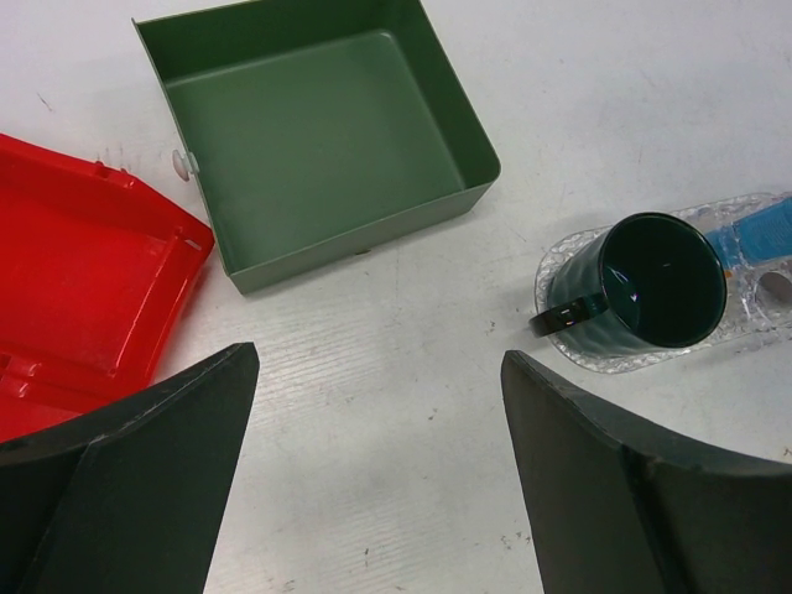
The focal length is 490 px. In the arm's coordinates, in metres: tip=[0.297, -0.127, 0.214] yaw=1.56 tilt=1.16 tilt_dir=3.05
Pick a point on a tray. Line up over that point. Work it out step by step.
Tray: at (334, 136)
Going straight down, the gripper lands at: (339, 401)
Error right in the picture ~ -0.012 m
Error up in the picture ~ 0.203 m
Picture right, in the arm's axes = (cos(yaw), sin(yaw)) = (cos(1.56), sin(1.56)) = (0.011, 1.000)
Picture up, in the arm's axes = (-sin(yaw), cos(yaw)) = (-1.000, 0.011)
Move = error right * picture right + error up * picture up = -0.012 * (0.011, 1.000) + 0.203 * (-1.000, 0.011) = (-0.203, -0.010) m
New position = tip + move = (0.297, -0.127) + (-0.203, -0.010) = (0.094, -0.137) m
Distance to move = sqrt((-0.203)**2 + (-0.010)**2) = 0.203 m
Lined up before moving (within 0.02 m)? 0.203 >= 0.02, so no
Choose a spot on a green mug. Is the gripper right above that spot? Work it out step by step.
Green mug: at (641, 290)
Going straight down, the gripper lands at: (339, 401)
Error right in the picture ~ 0.226 m
Error up in the picture ~ 0.086 m
Picture right, in the arm's axes = (cos(yaw), sin(yaw)) = (cos(1.56), sin(1.56)) = (0.011, 1.000)
Picture up, in the arm's axes = (-sin(yaw), cos(yaw)) = (-1.000, 0.011)
Move = error right * picture right + error up * picture up = 0.226 * (0.011, 1.000) + 0.086 * (-1.000, 0.011) = (-0.084, 0.227) m
New position = tip + move = (0.297, -0.127) + (-0.084, 0.227) = (0.213, 0.100) m
Distance to move = sqrt((-0.084)**2 + 0.227**2) = 0.242 m
Lined up (within 0.02 m)? 0.242 >= 0.02, so no
